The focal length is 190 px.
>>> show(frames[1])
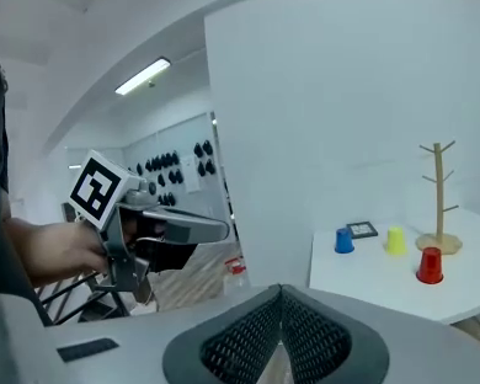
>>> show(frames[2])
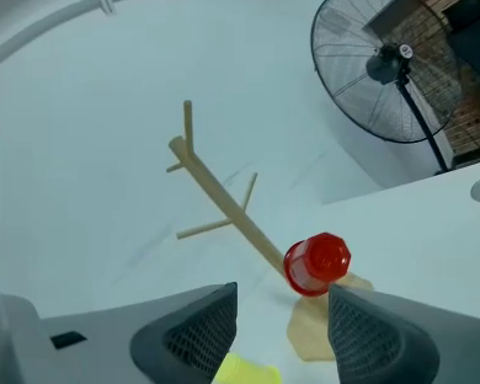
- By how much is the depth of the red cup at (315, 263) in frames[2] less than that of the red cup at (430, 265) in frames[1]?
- 125 millimeters
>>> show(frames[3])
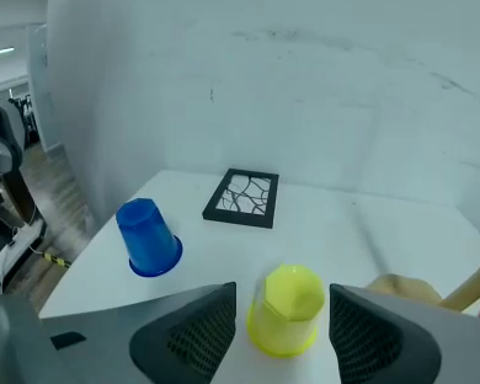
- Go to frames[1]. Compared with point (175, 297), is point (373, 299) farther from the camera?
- no
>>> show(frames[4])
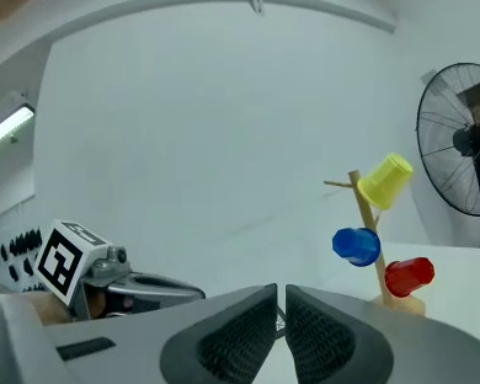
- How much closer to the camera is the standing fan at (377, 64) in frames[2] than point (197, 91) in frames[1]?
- 2393 millimeters
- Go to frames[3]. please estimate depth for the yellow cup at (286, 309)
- about 115 millimeters
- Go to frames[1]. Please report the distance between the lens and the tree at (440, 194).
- about 371 millimeters
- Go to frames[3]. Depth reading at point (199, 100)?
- about 356 millimeters
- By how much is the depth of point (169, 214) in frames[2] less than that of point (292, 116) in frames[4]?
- 154 millimeters
